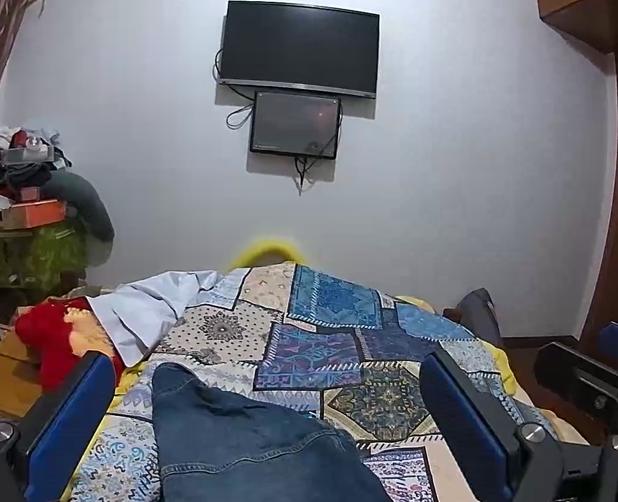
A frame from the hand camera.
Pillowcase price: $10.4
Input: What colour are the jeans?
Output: Dark blue
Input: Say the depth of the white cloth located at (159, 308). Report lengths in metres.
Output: 0.85
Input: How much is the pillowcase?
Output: The pillowcase costs $10.4.
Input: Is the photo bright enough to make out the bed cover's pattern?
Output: Yes, the lighting is good enough to see the patchwork pattern clearly.
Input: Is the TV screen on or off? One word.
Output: Off
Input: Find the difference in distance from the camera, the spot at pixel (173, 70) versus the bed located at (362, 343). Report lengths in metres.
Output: 0.79
